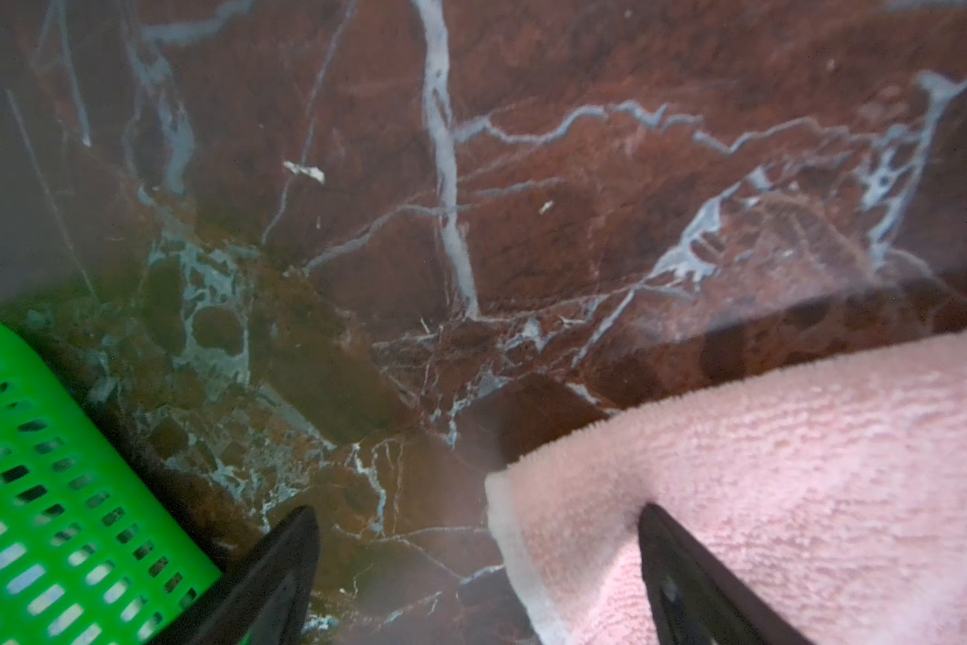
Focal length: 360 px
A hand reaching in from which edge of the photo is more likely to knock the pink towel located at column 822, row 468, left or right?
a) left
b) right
b)
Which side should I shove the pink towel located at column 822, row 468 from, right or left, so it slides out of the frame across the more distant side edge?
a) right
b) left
a)
